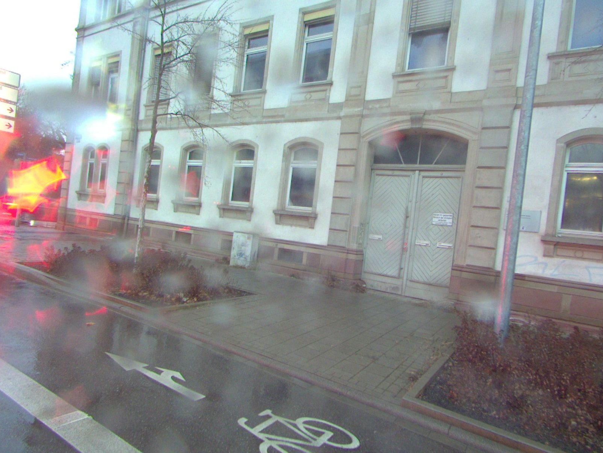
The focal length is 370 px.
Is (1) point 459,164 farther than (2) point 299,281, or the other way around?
(2) point 299,281

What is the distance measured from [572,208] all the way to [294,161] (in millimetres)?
7135

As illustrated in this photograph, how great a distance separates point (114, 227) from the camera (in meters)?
15.7

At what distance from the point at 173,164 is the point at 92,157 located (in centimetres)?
432

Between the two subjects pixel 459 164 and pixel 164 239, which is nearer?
pixel 459 164

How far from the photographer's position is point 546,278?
7.38 meters

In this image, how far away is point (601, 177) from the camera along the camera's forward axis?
721 centimetres

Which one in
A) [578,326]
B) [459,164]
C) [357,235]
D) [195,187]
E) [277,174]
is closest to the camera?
[578,326]

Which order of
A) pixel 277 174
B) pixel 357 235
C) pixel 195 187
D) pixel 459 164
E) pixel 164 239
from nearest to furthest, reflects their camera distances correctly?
pixel 459 164 < pixel 357 235 < pixel 277 174 < pixel 195 187 < pixel 164 239

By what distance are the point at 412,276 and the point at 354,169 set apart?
121 inches

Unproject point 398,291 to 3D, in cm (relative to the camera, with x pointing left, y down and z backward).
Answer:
(-253, 164, -955)

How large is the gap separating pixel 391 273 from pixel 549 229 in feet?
12.1

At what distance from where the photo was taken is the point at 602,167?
721 cm

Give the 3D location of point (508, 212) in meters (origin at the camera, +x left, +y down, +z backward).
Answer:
(-4.47, -0.29, -7.88)

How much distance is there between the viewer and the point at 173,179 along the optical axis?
14179mm

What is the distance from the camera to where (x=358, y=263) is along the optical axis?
9.89 meters

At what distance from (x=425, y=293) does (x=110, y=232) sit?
1310 cm

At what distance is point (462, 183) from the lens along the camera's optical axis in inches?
348

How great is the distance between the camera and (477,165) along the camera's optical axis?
8303 millimetres

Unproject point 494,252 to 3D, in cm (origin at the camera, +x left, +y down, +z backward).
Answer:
(-420, 55, -793)

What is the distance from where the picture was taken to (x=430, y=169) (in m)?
9.31

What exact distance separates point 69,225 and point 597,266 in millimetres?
19788
